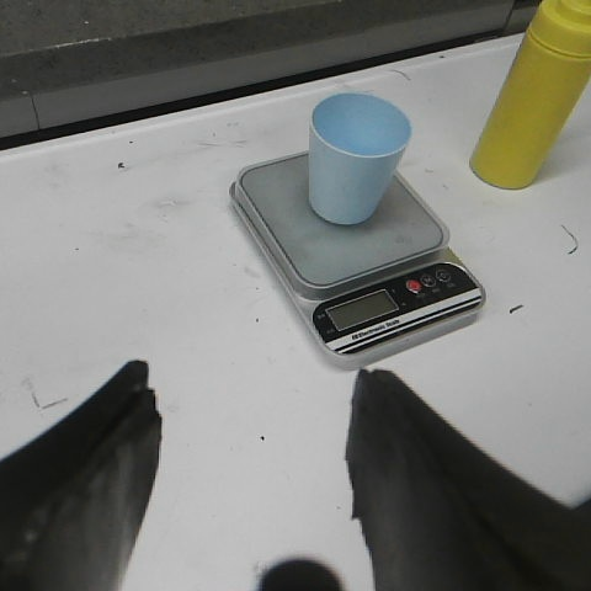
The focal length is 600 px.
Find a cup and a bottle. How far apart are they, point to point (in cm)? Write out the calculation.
Cup: at (360, 134), depth ≈ 47.7 cm
Bottle: at (568, 36), depth ≈ 46.9 cm
Offset across the image ≈ 17.5 cm
Depth offset = 47.7 - 46.9 = 0.8 cm
Straight-line distance = sqrt(offset across the image^2 + depth offset^2) = sqrt(17.5^2 + 0.8^2) = 17.5 cm
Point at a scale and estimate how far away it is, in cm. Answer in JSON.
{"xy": [377, 286], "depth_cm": 47.1}
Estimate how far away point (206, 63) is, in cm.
60.5
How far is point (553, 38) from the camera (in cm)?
47.7
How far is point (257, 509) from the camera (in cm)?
37.7
